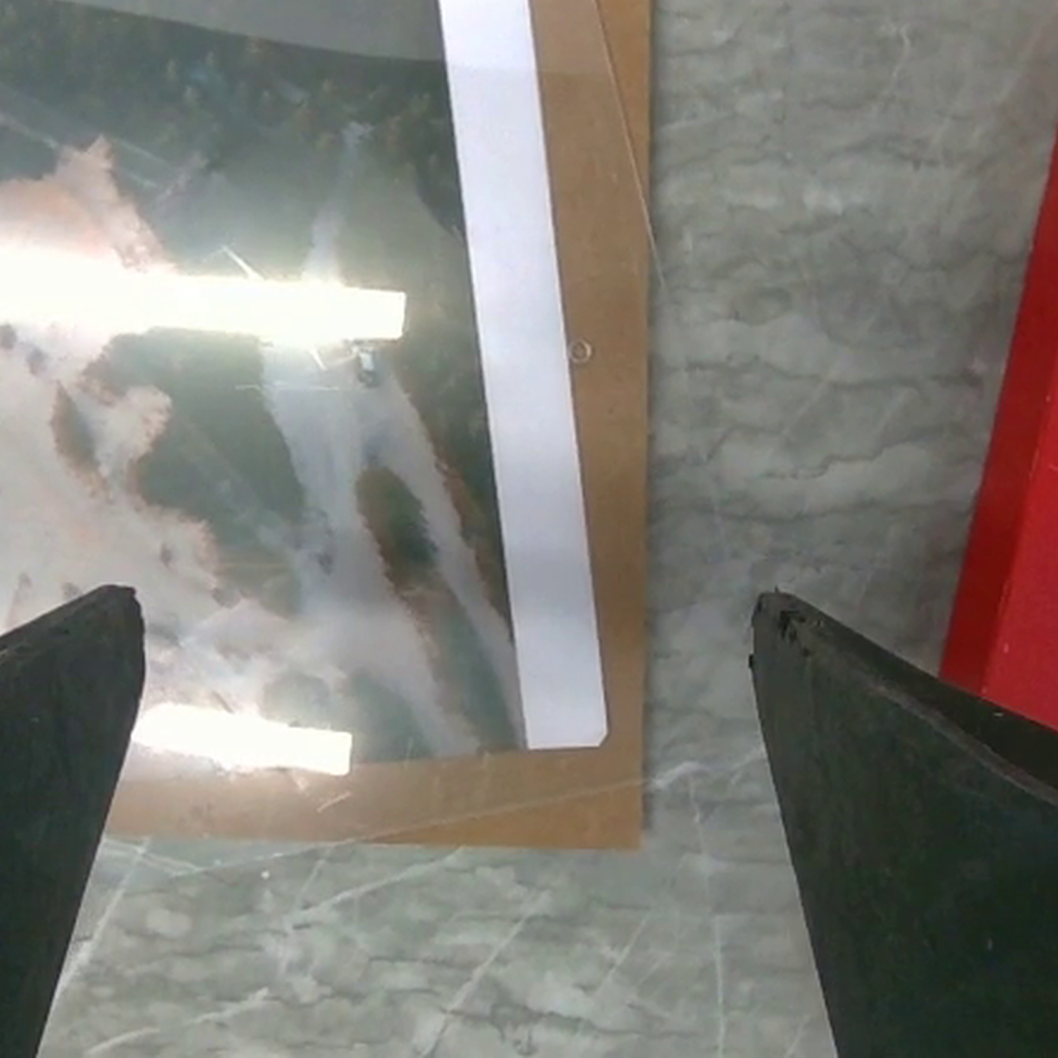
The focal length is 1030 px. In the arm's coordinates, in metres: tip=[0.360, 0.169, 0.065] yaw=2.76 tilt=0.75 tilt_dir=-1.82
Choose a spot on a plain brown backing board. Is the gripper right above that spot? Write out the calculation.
Plain brown backing board: at (614, 276)
Spot straight below the gripper: (484, 547)
Gap right in the picture ≈ 0.024 m
Gap up in the picture ≈ 0.051 m
Picture right, in the arm's axes = (cos(yaw), sin(yaw)) = (cos(2.76), sin(2.76)) = (-0.928, 0.372)
Picture up, in the arm's axes = (-sin(yaw), cos(yaw)) = (-0.372, -0.928)
Move = gap right × picture right + gap up × picture up = 0.024 × (-0.928, 0.372) + 0.051 × (-0.372, -0.928) = (-0.041, -0.038) m
New position = tip + move = (0.360, 0.169) + (-0.041, -0.038) = (0.319, 0.131) m
Distance to move = √((-0.041)² + (-0.038)²) = 0.056 m
Lined up (within 0.02 m)? 0.056 ≥ 0.02, so no
